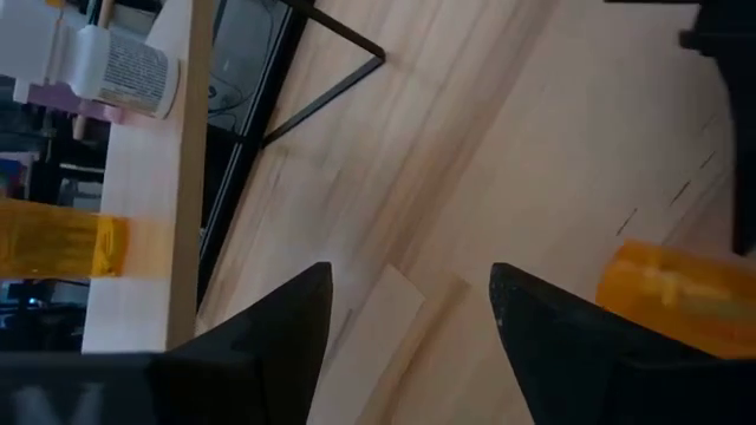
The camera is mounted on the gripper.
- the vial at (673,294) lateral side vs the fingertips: right
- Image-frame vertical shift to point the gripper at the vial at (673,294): down
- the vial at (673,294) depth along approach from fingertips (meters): 0.022
